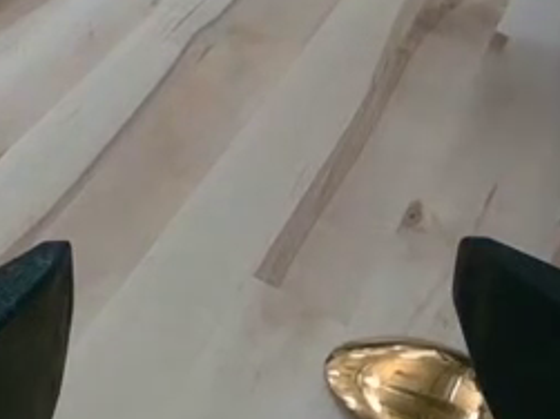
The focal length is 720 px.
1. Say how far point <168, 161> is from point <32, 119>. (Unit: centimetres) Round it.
Approximately 7 centimetres.
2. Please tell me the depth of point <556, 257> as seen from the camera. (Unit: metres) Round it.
Approximately 0.34 metres.
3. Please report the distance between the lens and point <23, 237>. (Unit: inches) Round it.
Approximately 12 inches.
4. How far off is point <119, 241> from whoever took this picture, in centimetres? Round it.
Approximately 32 centimetres.
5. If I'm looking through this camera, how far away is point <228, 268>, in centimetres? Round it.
Approximately 31 centimetres.
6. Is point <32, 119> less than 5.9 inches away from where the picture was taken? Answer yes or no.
No.
